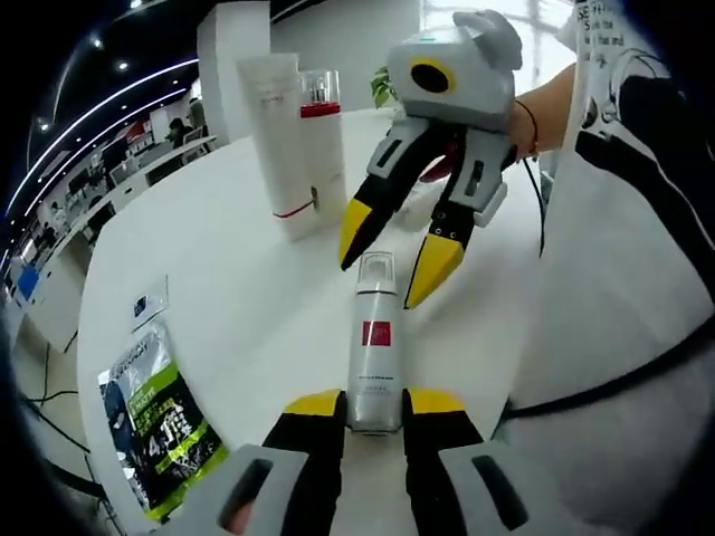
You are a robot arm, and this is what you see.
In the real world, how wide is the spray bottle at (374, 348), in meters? 0.026 meters
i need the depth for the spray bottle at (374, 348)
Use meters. 0.114 meters
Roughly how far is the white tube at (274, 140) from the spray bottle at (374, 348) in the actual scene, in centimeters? 17.3 centimeters
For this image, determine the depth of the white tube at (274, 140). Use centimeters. 15.4 centimeters
